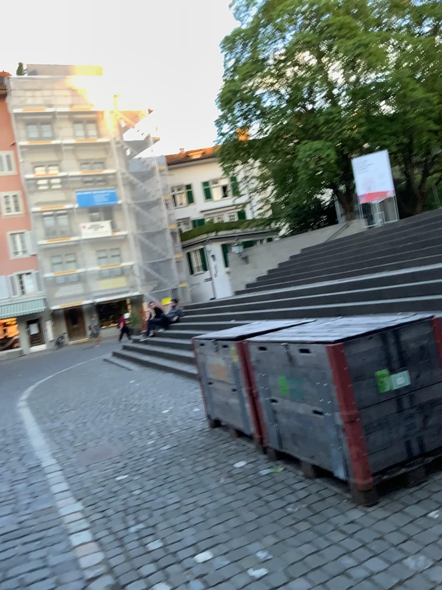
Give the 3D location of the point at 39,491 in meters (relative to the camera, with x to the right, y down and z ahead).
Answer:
(-1.49, 1.66, 4.02)

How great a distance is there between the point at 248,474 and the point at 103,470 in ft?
4.74

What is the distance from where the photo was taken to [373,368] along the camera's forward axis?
2859 millimetres

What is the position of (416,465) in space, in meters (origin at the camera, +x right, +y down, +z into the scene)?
(1.19, 1.07, 2.95)

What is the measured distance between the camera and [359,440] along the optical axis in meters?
2.78

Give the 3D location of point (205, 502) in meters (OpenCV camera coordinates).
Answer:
(-0.10, 1.40, 3.21)

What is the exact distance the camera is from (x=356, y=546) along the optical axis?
2.37 metres

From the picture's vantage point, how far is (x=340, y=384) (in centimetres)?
283

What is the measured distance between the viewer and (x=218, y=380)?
15.2ft

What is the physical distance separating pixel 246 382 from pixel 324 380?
1.17 m

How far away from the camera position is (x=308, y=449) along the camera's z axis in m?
3.33

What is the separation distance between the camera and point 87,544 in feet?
9.71

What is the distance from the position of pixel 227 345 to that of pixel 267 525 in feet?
5.97

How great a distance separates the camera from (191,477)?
12.2 feet

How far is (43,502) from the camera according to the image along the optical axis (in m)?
3.75
